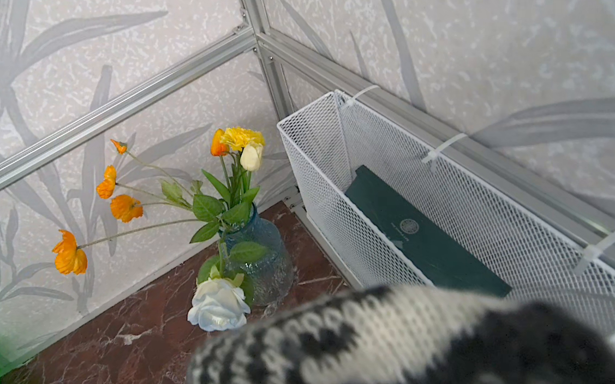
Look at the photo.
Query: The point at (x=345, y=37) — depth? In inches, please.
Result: ~18.8 in
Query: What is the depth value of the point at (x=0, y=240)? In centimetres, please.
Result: ~62.6 cm
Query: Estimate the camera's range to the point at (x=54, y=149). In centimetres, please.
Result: ~58.1 cm
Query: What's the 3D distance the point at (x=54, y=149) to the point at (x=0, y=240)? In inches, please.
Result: ~8.7 in
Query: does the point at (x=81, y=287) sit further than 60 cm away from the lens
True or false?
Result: true
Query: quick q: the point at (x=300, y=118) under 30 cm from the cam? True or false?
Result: false
